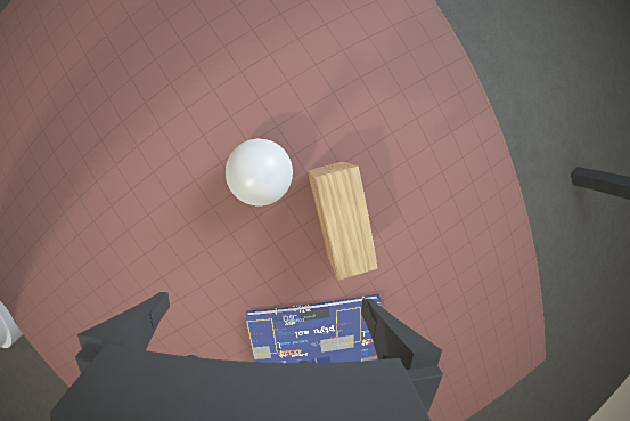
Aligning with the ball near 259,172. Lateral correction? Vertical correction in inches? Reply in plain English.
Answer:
Correction is 0.3 in to the left and 2.5 in up.
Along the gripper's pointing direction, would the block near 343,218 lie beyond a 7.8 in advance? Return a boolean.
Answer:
false
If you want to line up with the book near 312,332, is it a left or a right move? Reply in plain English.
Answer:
Going by the photo, right.
